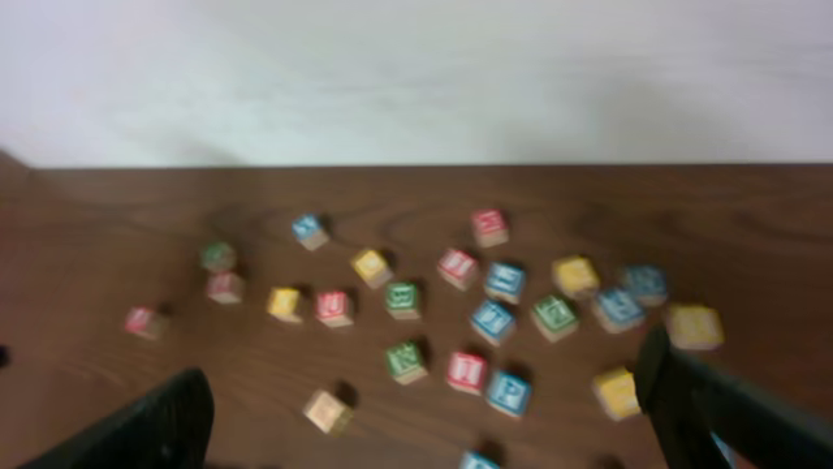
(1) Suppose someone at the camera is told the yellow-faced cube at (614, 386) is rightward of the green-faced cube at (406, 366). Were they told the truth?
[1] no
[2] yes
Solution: 2
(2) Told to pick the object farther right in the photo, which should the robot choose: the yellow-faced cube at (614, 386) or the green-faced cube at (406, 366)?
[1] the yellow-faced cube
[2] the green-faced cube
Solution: 1
